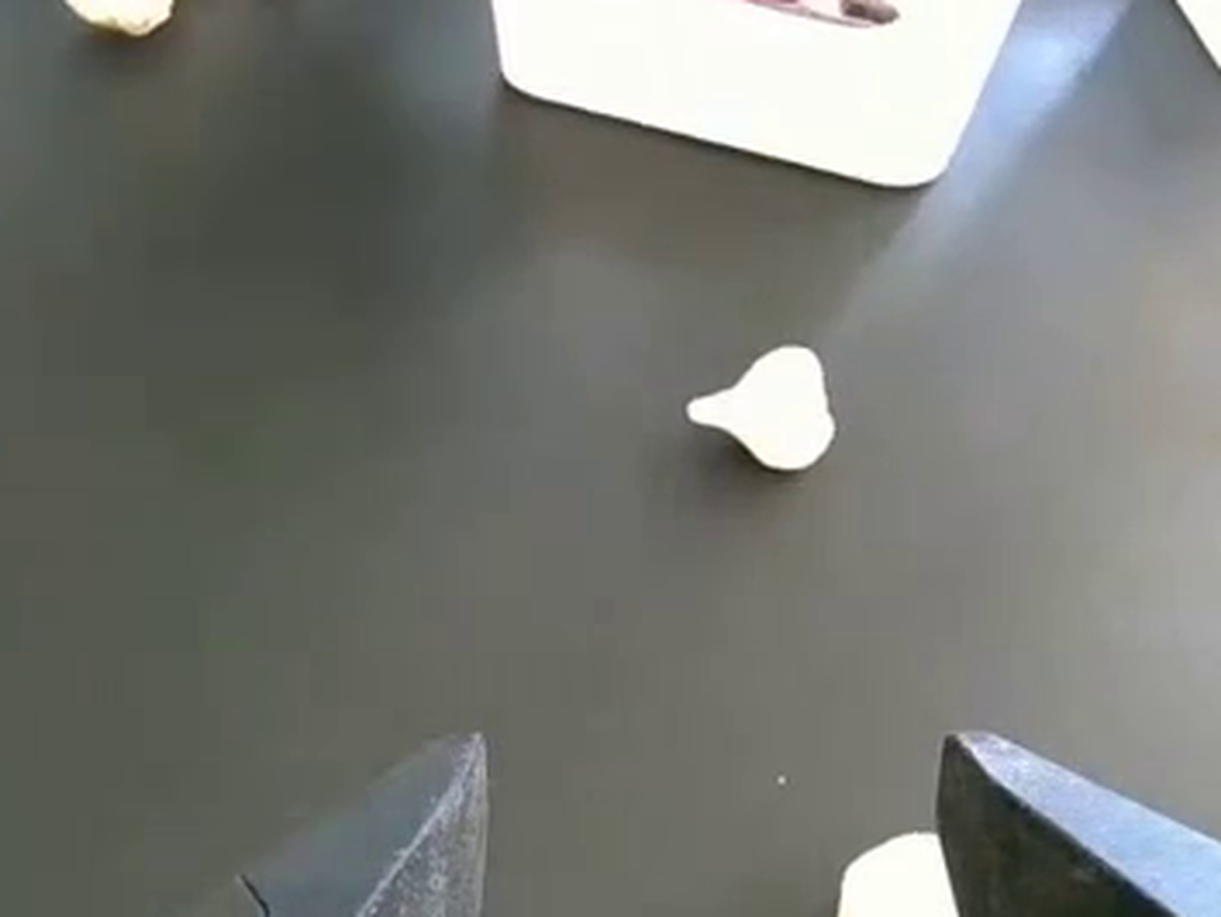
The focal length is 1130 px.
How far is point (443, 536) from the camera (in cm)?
31.6
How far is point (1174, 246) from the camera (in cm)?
42.4
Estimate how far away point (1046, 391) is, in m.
0.370
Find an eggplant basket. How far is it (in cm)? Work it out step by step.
Location: (753, 67)
Opposite edges: (512, 89), (981, 89)
Size in pixels = 981 - 512 = 469 px
True size: about 18.0 cm
Distance = focal length * true size / size in pixels = 1130 * 18.0 / 469 = 43.4 cm
